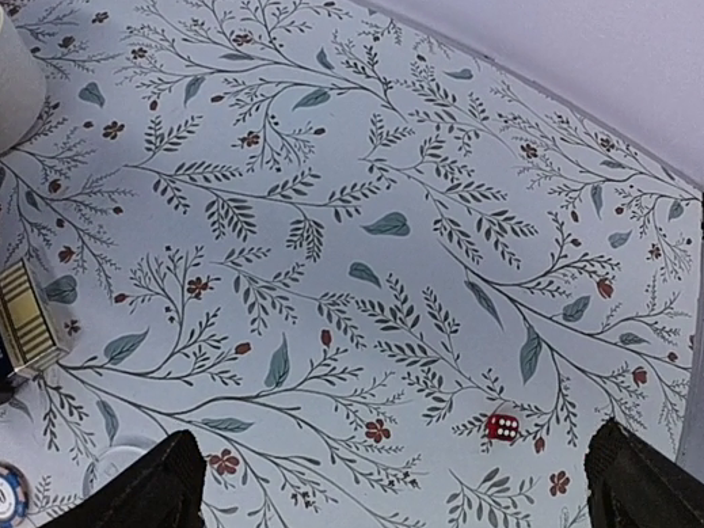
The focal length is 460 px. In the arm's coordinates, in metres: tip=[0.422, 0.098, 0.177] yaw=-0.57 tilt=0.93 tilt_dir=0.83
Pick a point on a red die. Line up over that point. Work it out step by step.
Red die: pixel (503, 428)
Where the gripper would land: (330, 446)
Offset right in the picture ≈ 0.101 m
Offset up in the picture ≈ 0.007 m
Picture right, in the arm's axes = (cos(yaw), sin(yaw)) = (cos(-0.57), sin(-0.57)) = (0.842, -0.540)
Picture up, in the arm's axes = (-sin(yaw), cos(yaw)) = (0.540, 0.842)
Move = offset right · picture right + offset up · picture up = 0.101 · (0.842, -0.540) + 0.007 · (0.540, 0.842) = (0.089, -0.049) m
Goal = tip + move = (0.422, 0.098) + (0.089, -0.049) = (0.511, 0.049) m
Distance to move = √(0.089² + (-0.049)²) = 0.102 m
Already lined up (within 0.02 m)? 0.102 ≥ 0.02, so no
